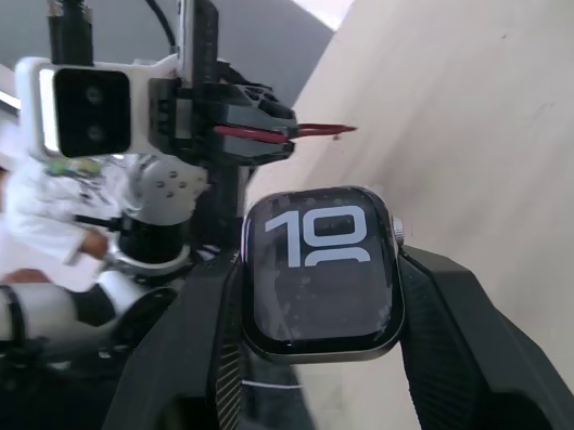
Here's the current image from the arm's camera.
When you look at this photo, can you tell me which of the two, the spot at pixel (347, 192) or the spot at pixel (64, 316), is positioned farther away from the camera that took it? -> spot at pixel (64, 316)
What's the range from the camera to the spot at pixel (85, 302), in centimetres? -> 31.6
What is the distance between the camera and the spot at pixel (154, 304), in centimetres? -> 32.6
From where this photo was taken, how far away is the spot at pixel (204, 95), in centimetres? -> 20.0
Guess how far the spot at pixel (18, 90) is from the lens. In centimetres, please. -> 18.0
From where this photo was taken, how far away is the spot at pixel (443, 200), in centimetres? -> 26.4
